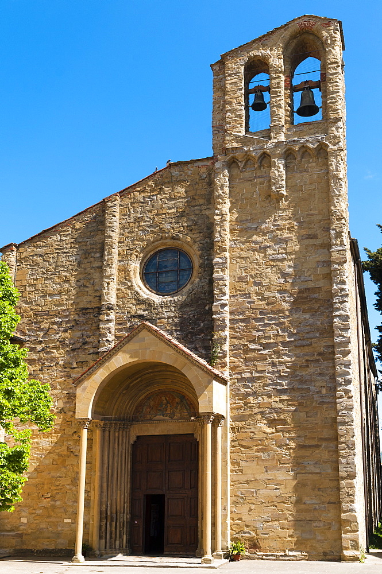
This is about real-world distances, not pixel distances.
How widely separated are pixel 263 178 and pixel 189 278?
3.32 meters

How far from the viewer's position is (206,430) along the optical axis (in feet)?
45.2

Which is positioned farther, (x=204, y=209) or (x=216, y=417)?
(x=204, y=209)

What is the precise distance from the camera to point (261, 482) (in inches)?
555

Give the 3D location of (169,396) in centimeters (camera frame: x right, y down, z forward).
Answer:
(-56, 290, 1606)

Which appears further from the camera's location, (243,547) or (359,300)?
(359,300)

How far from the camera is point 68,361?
1691 cm

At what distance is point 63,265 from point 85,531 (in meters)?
7.33

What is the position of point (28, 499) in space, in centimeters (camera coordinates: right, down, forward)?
(-428, 559, 1606)

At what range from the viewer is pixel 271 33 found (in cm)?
1717

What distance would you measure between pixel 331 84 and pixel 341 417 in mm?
8681

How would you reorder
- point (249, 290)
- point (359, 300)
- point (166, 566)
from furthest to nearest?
1. point (359, 300)
2. point (249, 290)
3. point (166, 566)

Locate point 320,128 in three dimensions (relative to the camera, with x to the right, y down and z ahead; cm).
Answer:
(340, -418, 1605)

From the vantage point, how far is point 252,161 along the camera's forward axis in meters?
16.5

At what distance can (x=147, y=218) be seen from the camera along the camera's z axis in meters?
17.4

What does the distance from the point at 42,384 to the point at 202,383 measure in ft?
15.6

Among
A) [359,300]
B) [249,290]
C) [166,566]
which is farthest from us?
[359,300]

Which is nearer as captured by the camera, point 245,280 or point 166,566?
point 166,566

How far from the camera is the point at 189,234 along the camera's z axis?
1677cm

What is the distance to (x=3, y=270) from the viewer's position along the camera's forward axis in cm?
1460

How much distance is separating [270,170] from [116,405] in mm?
7399

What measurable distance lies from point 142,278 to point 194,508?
20.5 feet

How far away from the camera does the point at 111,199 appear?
17.8 meters
